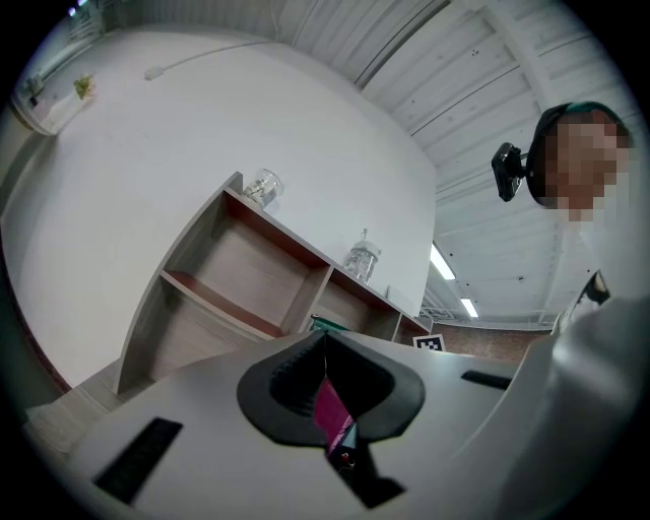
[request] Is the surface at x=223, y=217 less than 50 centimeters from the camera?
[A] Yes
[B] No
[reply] [A]
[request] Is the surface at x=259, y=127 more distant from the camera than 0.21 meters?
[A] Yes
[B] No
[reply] [A]
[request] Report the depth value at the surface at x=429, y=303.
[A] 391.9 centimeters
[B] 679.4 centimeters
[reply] [A]
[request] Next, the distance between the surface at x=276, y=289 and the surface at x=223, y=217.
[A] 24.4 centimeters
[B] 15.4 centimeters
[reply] [A]
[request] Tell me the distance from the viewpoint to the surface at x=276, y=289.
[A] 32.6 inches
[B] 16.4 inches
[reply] [B]
